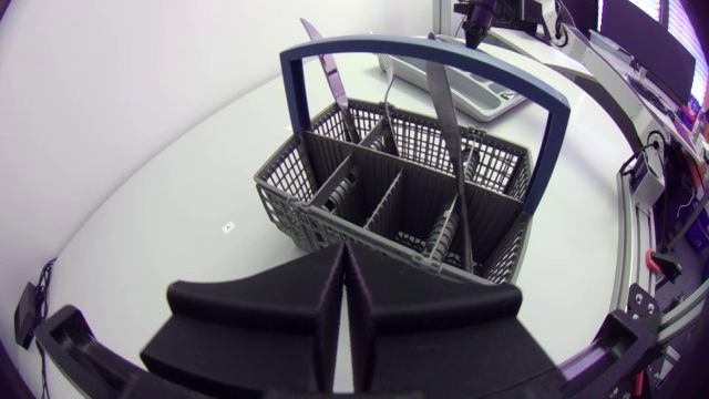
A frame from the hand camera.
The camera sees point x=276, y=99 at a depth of 57.4 centimetres.
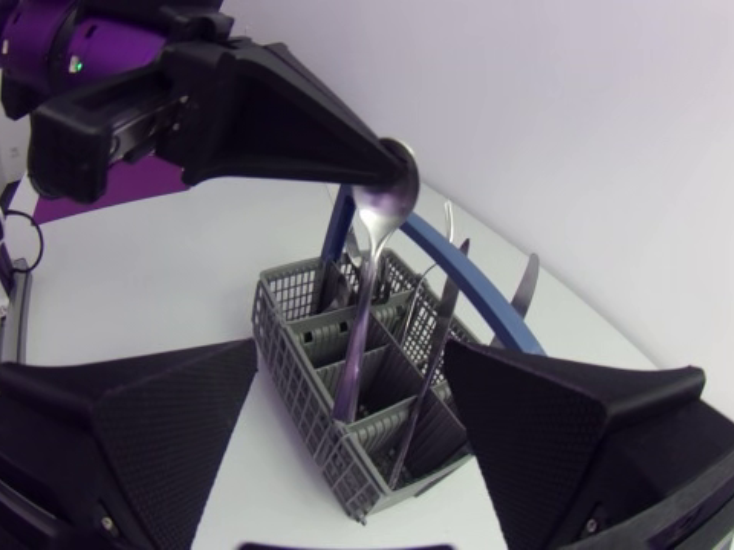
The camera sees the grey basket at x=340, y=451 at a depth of 21.6 centimetres.
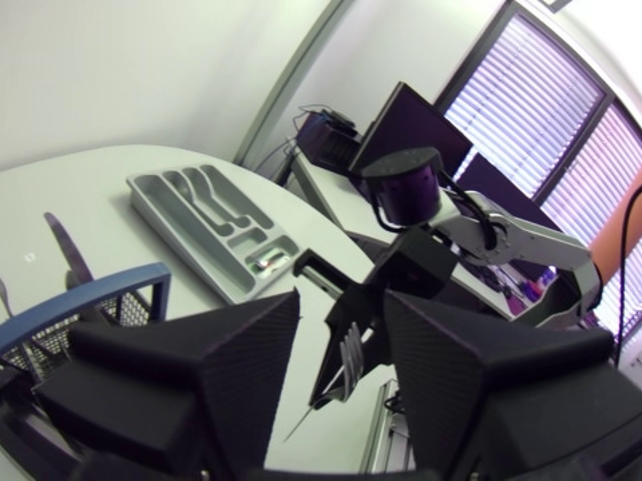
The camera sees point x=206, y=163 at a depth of 75.0 centimetres.
